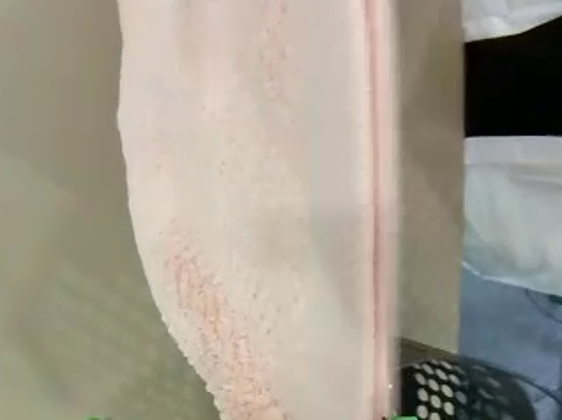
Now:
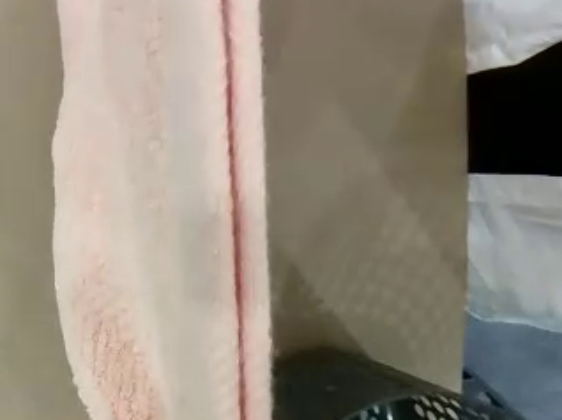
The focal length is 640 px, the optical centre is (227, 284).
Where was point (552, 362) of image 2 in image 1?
[527, 338]
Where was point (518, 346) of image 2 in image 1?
[495, 323]
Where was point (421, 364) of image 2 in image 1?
[421, 334]
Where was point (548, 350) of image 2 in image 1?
[524, 326]
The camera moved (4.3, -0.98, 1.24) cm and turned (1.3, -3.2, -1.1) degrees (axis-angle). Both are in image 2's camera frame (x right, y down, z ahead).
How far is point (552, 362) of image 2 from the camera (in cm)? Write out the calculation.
In image 1: (527, 338)
Lens distortion: too large to triangulate
Depth ~ 180.2 cm
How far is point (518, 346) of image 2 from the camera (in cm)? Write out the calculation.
In image 1: (495, 323)
Lens distortion: too large to triangulate
Depth ~ 176.1 cm
